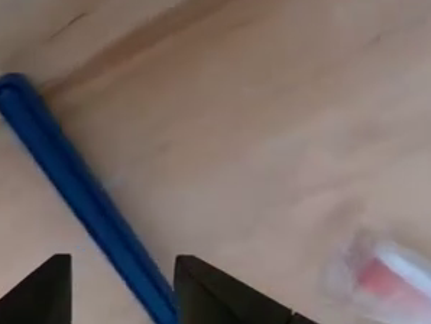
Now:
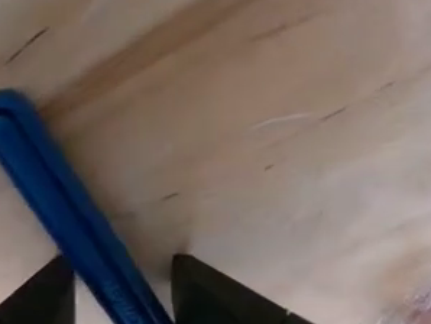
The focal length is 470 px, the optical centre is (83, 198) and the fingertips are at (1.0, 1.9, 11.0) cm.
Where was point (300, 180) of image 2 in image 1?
[256, 140]
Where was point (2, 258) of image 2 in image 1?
[16, 201]
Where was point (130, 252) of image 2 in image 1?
[120, 207]
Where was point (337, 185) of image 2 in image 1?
[286, 146]
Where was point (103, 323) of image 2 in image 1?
[101, 263]
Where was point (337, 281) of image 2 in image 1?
[287, 223]
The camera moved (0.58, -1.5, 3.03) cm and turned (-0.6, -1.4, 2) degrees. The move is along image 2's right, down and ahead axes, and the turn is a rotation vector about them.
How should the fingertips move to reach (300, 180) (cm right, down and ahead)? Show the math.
Same point in image 1: (256, 140)
Lens distortion: small
Corrected for the turn = (256, 140) rotated by (0.6, 1.4, -2) degrees = (267, 128)
Shift in y = 128 - 180 = -52 px
Pixels from centre = 128 - 198 = -70 px
Depth = (focal length × move down - pixels from centre × move ahead) / shift = (470 × (-1.5) - (-70) × 3.03) / (-52) = (-705 - (-212.1)) / (-52) = -492.9 / (-52) = 9.5 cm
Right of the camera = (x - centre x) × depth / focal length = (300 - 83) × 9.5 / 470 = 4.4 cm
Down from the camera = (y - centre y) × depth / focal length = (180 - 198) × 9.5 / 470 = -0.4 cm
Offset = (right, down, depth) - fingertips = (4.4, -0.4, 9.5) - (1.0, 1.9, 11.0) = (3.4, -2.3, -1.5) cm
Between the fingers? no
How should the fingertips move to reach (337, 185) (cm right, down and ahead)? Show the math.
Same point in image 1: (286, 146)
Lens distortion: small
Corrected for the turn = (286, 146) rotated by (0.6, 1.4, -2) degrees = (298, 133)
Shift in y = 133 - 185 = -52 px
Pixels from centre = 133 - 198 = -65 px
Depth = (focal length × move down - pixels from centre × move ahead) / shift = (470 × (-1.5) - (-65) × 3.03) / (-52) = (-705 - (-196.95)) / (-52) = -508.05 / (-52) = 9.8 cm
Right of the camera = (x - centre x) × depth / focal length = (337 - 83) × 9.8 / 470 = 5.3 cm
Down from the camera = (y - centre y) × depth / focal length = (185 - 198) × 9.8 / 470 = -0.3 cm
Offset = (right, down, depth) - fingertips = (5.3, -0.3, 9.8) - (1.0, 1.9, 11.0) = (4.3, -2.2, -1.2) cm
Between the fingers? no
